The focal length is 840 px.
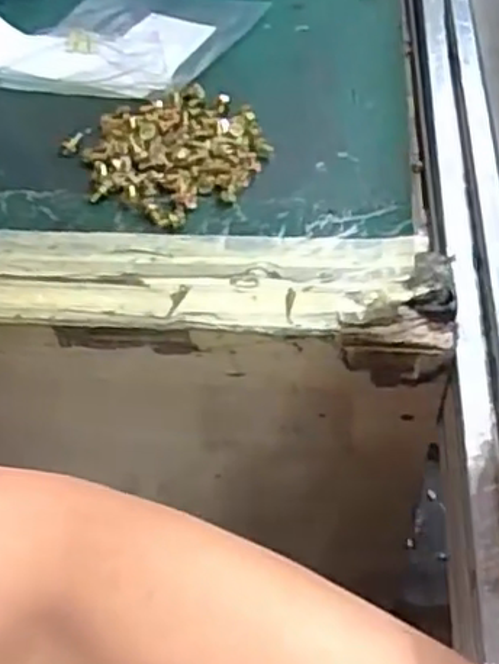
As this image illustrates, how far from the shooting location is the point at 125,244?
0.497 metres

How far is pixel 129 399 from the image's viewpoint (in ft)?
1.658

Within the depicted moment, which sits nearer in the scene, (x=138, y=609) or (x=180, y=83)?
(x=138, y=609)

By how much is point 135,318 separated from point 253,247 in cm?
8.3

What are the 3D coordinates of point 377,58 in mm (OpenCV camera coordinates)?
(96, -206, 616)

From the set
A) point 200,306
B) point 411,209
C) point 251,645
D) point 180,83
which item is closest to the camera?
point 251,645

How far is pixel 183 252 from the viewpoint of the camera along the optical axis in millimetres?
489

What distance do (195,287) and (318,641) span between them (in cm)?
24.5

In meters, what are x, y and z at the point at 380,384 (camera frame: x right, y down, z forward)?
(0.075, 0.030, 0.476)

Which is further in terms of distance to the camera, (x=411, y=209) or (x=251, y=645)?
(x=411, y=209)

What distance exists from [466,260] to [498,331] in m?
0.052

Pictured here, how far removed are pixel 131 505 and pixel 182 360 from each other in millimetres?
191

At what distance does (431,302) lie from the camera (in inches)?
17.52

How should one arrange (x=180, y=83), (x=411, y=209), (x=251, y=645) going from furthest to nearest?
(x=180, y=83), (x=411, y=209), (x=251, y=645)

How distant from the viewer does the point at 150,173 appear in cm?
52.2

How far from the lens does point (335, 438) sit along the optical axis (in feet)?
1.701

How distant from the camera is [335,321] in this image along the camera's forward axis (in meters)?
0.445

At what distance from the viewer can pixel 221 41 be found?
25.60 inches

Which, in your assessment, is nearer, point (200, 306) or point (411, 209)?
point (200, 306)

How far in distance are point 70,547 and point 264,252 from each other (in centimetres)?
25.7

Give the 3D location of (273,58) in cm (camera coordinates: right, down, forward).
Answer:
(1.9, -21.3, 64.1)

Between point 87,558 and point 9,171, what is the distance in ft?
1.178

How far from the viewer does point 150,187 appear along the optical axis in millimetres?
519
